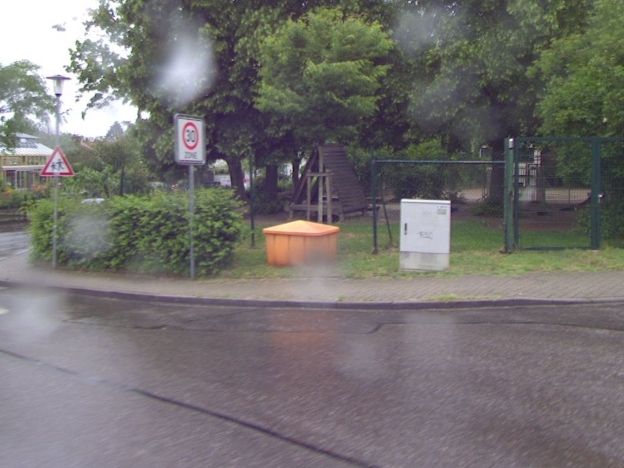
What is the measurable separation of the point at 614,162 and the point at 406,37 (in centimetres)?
845

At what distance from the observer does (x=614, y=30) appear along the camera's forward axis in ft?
46.2

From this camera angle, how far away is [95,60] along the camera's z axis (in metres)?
26.2

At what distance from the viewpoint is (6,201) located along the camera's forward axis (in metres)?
30.7

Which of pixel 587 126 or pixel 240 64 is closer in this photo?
pixel 587 126

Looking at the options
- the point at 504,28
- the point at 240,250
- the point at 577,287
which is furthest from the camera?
the point at 504,28

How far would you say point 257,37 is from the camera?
1759cm

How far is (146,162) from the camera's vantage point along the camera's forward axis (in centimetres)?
2247

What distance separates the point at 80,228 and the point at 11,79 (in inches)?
572

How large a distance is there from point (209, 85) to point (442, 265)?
35.5 feet

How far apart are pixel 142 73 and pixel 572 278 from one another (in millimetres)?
14960

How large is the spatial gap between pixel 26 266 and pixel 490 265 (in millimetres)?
11497

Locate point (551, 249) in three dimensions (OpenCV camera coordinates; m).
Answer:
(4.20, 0.23, 11.85)

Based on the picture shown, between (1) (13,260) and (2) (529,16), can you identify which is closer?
(2) (529,16)

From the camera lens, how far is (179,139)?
1138 cm

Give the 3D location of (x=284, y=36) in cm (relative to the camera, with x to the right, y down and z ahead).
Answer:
(-65, -431, 1401)

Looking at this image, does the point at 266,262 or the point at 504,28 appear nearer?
the point at 266,262

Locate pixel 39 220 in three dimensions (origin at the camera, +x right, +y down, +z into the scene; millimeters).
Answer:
(-7188, -312, 15972)

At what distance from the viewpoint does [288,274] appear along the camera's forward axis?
11422mm

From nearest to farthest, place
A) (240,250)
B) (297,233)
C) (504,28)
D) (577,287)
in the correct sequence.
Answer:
(577,287) < (297,233) < (240,250) < (504,28)

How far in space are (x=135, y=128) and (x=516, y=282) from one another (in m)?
16.5

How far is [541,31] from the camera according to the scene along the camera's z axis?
16.4 meters

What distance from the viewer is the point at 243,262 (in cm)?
1250
